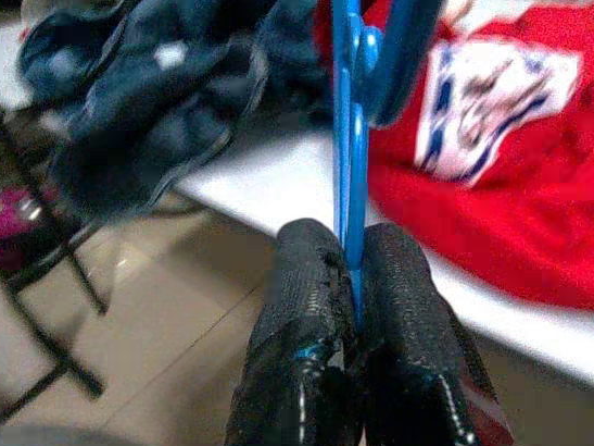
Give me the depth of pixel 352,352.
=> roughly 6.5 cm
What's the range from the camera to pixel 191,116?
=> roughly 38.0 cm
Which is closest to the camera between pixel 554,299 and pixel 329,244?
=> pixel 329,244
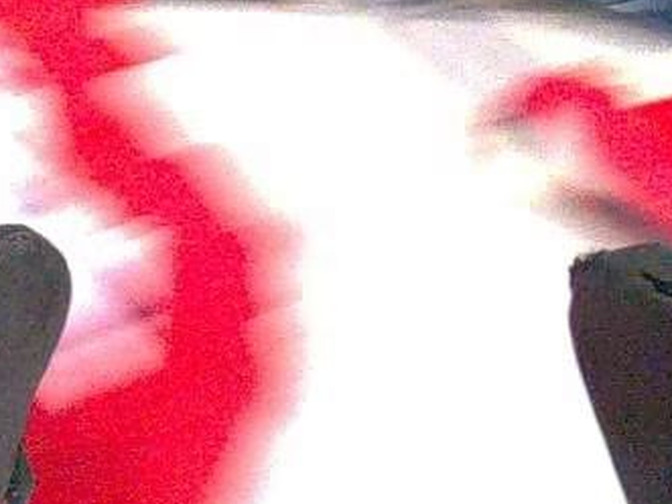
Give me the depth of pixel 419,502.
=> roughly 23.0 cm
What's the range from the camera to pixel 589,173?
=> roughly 42.1 cm
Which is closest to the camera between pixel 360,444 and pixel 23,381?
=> pixel 23,381
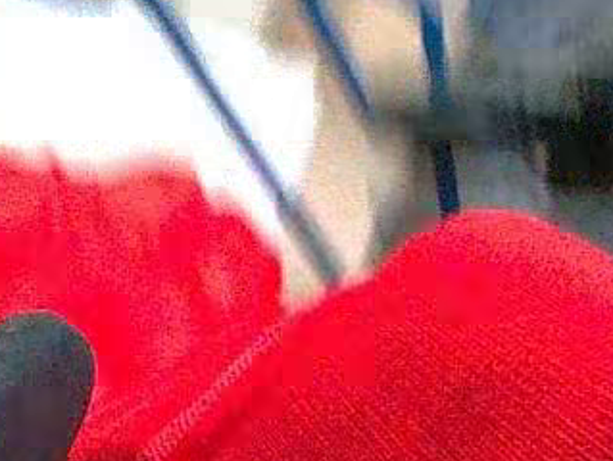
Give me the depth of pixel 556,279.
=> roughly 8.8 cm
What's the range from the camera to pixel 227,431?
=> roughly 11.3 cm
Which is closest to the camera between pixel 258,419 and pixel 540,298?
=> pixel 540,298
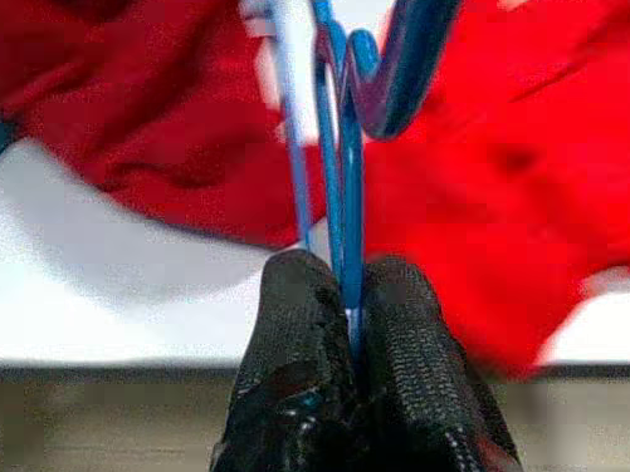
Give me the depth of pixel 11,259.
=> roughly 27.6 cm
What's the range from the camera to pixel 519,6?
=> roughly 39.5 cm
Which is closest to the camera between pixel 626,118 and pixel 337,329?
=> pixel 337,329
